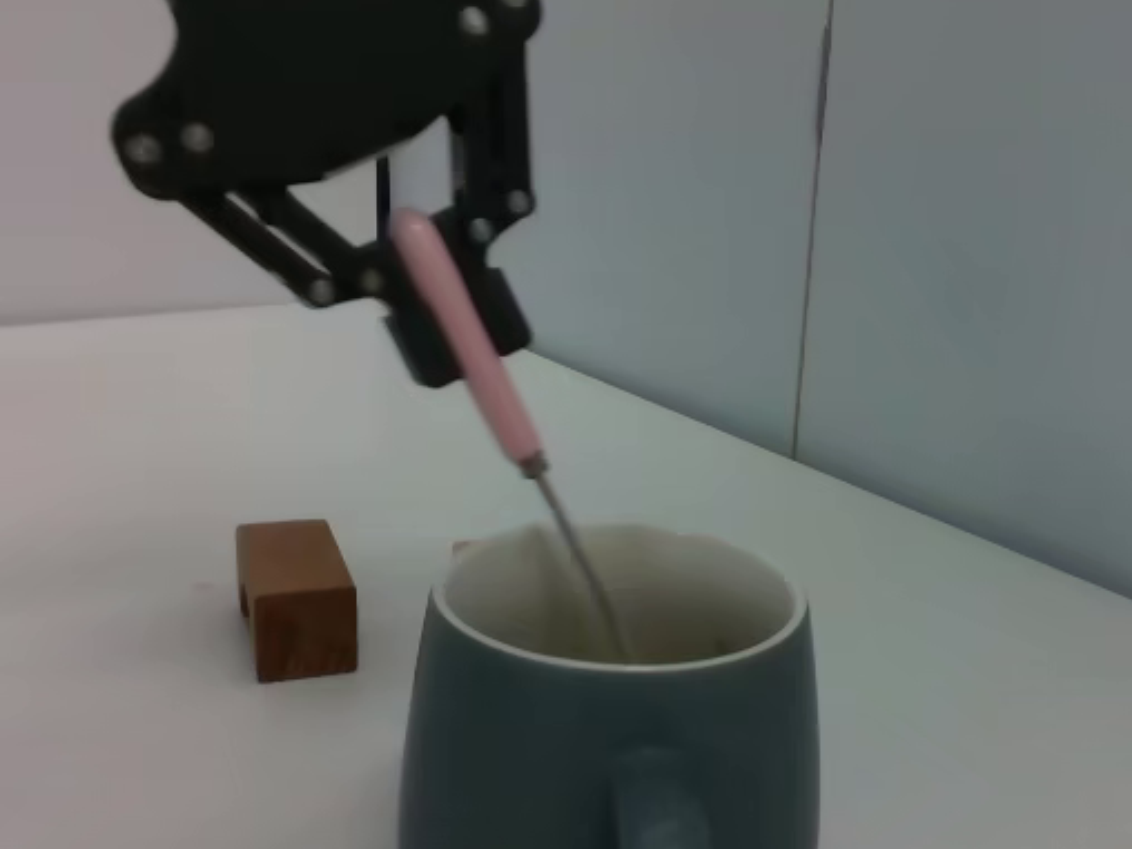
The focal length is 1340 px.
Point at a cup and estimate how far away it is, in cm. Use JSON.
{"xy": [578, 807], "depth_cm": 24.6}
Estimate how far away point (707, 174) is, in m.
0.679
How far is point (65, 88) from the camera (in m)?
0.771
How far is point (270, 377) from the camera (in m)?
0.726
